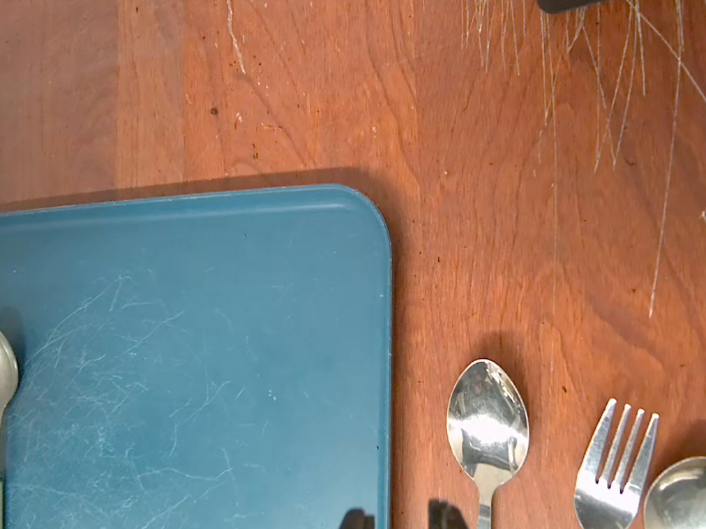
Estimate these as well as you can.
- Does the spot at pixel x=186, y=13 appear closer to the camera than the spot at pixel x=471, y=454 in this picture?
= no
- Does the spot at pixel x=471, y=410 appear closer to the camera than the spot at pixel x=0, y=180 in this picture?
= yes
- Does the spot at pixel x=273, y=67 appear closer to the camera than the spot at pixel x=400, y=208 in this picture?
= no
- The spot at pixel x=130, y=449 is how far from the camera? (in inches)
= 11.5
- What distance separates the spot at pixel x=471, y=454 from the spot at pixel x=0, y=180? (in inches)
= 15.0
